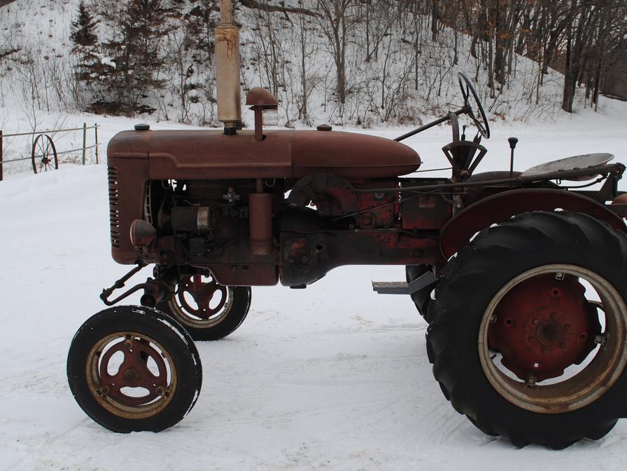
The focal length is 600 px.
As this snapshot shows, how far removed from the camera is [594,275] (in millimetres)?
2453

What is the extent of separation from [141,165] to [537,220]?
188 centimetres

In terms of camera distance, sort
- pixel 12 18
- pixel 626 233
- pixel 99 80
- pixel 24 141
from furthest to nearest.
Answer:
pixel 12 18
pixel 99 80
pixel 24 141
pixel 626 233

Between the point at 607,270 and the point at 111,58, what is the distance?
2144cm

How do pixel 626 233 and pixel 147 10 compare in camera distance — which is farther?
pixel 147 10

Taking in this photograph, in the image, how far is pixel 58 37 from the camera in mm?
22920

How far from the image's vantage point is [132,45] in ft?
70.4

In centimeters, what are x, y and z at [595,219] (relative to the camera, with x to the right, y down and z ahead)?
(119, -7, 249)

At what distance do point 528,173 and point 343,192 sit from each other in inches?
38.9

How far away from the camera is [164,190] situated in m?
3.20

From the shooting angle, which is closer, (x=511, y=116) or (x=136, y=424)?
(x=136, y=424)

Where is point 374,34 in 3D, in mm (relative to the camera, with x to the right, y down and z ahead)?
(2402, -7957, 23596)

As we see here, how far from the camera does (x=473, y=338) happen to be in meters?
2.52

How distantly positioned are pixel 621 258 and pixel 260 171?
164 cm

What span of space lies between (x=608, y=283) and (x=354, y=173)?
4.06 ft

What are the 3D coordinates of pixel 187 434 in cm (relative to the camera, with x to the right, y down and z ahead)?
(-58, 91, 282)

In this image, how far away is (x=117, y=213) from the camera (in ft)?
10.3

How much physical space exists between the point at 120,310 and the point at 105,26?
23.4m

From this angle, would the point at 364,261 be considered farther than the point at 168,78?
No

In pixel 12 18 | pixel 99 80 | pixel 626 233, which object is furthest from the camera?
pixel 12 18

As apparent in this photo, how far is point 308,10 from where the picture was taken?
2528 cm

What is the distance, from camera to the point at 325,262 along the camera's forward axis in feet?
10.1

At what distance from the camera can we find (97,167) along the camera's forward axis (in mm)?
10742
